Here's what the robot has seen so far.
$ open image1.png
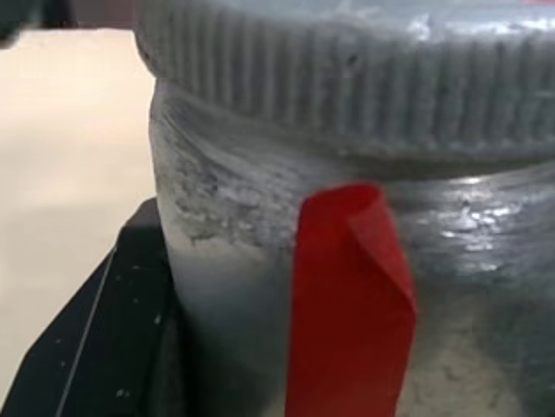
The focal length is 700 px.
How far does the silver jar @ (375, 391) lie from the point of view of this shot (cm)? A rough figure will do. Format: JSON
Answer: {"value_cm": 6}
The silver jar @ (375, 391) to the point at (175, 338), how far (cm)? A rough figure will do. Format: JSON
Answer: {"value_cm": 2}
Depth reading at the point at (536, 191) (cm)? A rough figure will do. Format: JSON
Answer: {"value_cm": 5}
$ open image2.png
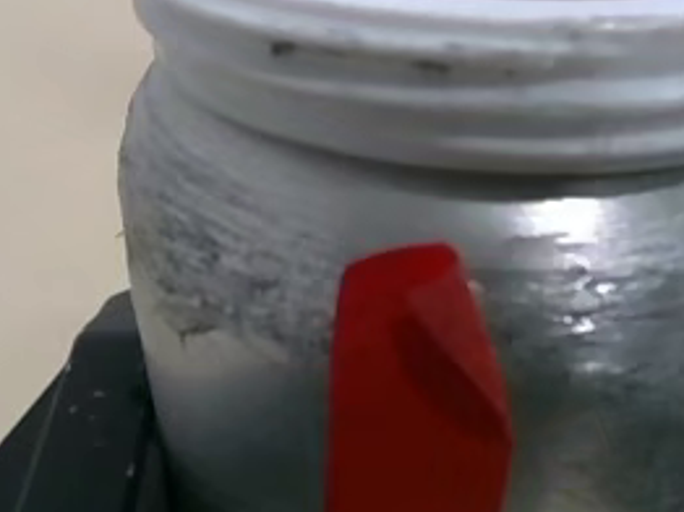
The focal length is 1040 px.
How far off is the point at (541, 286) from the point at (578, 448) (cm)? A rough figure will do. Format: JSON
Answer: {"value_cm": 1}
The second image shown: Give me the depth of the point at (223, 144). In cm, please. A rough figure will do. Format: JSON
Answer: {"value_cm": 6}
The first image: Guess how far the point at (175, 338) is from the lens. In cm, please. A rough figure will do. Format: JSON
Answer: {"value_cm": 7}
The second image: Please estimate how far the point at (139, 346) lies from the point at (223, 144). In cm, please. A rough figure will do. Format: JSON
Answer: {"value_cm": 2}
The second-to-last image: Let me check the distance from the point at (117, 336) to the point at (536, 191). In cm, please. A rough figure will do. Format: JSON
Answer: {"value_cm": 4}
